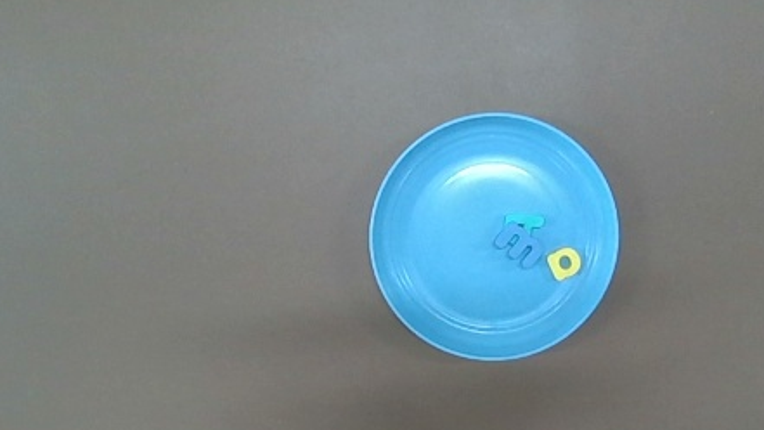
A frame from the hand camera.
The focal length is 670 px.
> How about the blue plate, does it exceed 50 cm across? True or false?
false
> What depth would a depth sensor at the camera report for the blue plate (centimeters)? Leave out the unit.
54.8
